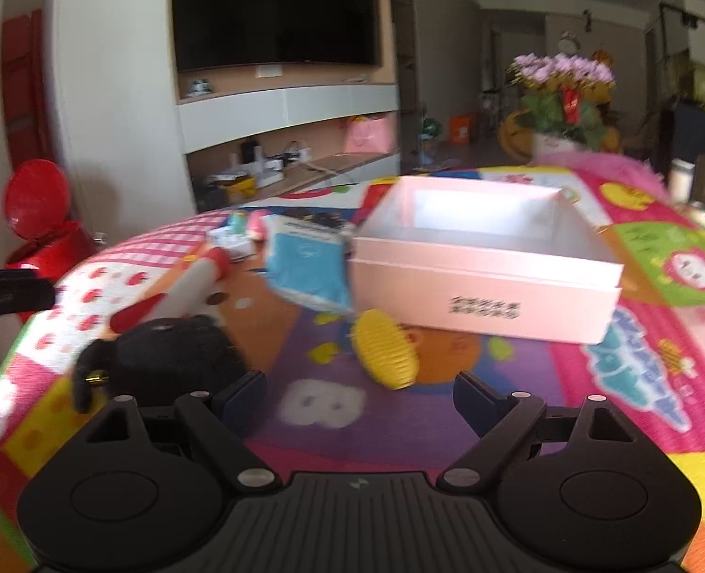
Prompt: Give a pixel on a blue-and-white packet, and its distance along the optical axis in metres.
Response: (307, 262), 0.275 m

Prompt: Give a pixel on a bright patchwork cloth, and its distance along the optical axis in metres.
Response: (634, 238), 0.377 m

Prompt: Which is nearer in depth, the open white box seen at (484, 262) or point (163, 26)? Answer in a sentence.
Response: The open white box seen at (484, 262) is closer to the camera.

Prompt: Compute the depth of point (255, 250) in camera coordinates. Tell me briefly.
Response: Looks like 0.408 m.

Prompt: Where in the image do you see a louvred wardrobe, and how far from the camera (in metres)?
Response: I can't tell, because I don't see any louvred wardrobe.

